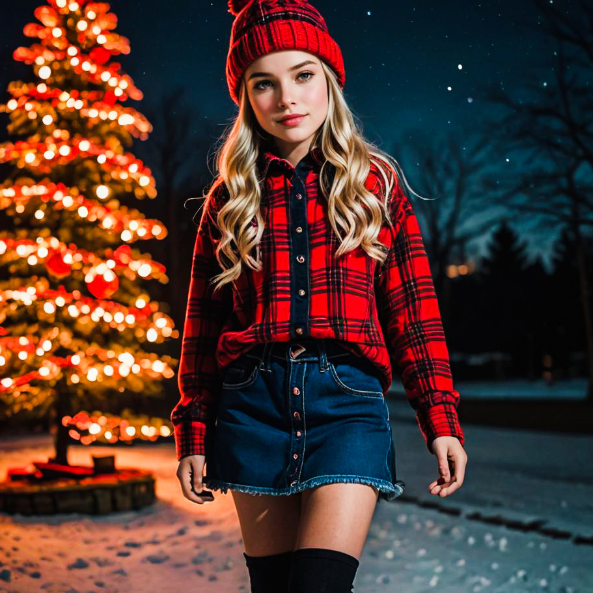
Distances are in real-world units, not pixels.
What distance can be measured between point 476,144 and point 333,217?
6.82 metres

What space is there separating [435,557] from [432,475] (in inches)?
104

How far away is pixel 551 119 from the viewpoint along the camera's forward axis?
7.54 metres

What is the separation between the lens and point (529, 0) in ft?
17.4

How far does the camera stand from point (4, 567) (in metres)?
4.03

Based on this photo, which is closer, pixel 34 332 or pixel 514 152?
pixel 34 332

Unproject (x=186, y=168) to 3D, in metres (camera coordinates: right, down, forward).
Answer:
(-1.31, -1.52, 9.46)

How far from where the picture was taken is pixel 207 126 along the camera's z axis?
5.11 m

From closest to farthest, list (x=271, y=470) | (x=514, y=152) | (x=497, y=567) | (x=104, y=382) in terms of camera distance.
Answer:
1. (x=271, y=470)
2. (x=497, y=567)
3. (x=104, y=382)
4. (x=514, y=152)

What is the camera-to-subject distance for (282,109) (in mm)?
1907

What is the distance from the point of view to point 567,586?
3.60 m

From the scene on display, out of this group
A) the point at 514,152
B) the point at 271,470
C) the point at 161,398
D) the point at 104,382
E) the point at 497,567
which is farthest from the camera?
the point at 161,398

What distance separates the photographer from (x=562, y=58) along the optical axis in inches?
262

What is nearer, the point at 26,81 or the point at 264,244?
the point at 264,244

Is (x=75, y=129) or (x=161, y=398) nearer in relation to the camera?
(x=75, y=129)

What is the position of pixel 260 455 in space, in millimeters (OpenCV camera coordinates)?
(-78, 348, 1739)

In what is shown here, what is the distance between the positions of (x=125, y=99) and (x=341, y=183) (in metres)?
4.62

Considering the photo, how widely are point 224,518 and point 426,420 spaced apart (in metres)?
3.69

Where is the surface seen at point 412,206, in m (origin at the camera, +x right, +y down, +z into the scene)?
(0.29, -0.23, 1.99)

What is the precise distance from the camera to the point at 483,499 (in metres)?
5.71

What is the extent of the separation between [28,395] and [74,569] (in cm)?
212

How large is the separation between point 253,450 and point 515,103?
645 cm

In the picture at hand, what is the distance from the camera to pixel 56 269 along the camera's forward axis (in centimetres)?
571
